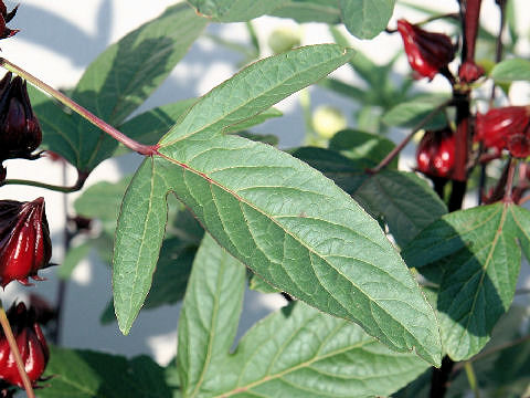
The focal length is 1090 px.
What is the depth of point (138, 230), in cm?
41.3
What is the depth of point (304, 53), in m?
0.421
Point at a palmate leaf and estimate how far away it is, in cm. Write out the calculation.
Pixel: (271, 212)
Edge pixels: (162, 139), (436, 327)
Span in pixels = sqrt((436 - 162)**2 + (327 - 139)**2) = 332 px
True span ~ 12.3 cm
Depth = focal length * true span / span in pixels = 1090 * 12.3 / 332 = 40.4 cm
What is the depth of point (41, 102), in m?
0.523
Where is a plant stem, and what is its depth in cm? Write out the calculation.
Pixel: (409, 137)
Edge pixels: (369, 173), (452, 100)
Span in pixels = sqrt((452 - 369)**2 + (173 - 100)**2) = 111 px
True span ~ 5.4 cm
Depth = focal length * true span / span in pixels = 1090 * 5.4 / 111 = 53.0 cm
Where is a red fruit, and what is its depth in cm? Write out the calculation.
Pixel: (425, 49)
Edge pixels: (398, 23), (446, 66)
Span in pixels = sqrt((446 - 398)**2 + (66 - 23)**2) = 64 px
True span ~ 2.9 cm
Depth = focal length * true span / span in pixels = 1090 * 2.9 / 64 = 49.4 cm
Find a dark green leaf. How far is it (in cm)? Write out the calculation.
Pixel: (127, 80)
Edge pixels: (63, 155), (187, 7)
Span in pixels = sqrt((187 - 63)**2 + (155 - 7)**2) = 193 px
True span ~ 9.3 cm
Depth = focal length * true span / span in pixels = 1090 * 9.3 / 193 = 52.5 cm
